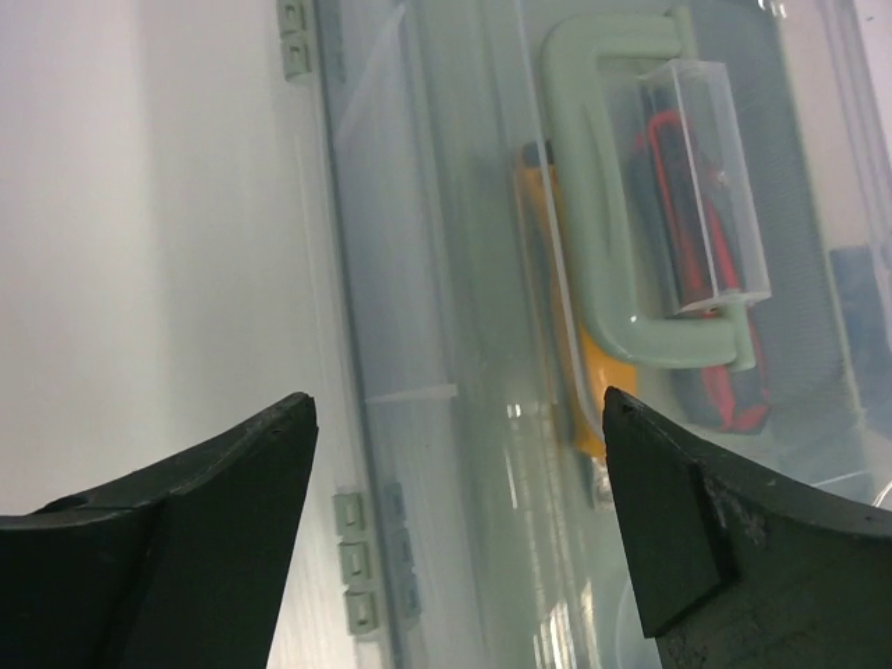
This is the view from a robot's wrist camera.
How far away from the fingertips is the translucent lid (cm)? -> 11.6 cm
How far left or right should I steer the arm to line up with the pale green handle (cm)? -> Right 7.0 cm
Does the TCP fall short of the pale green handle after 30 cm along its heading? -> No
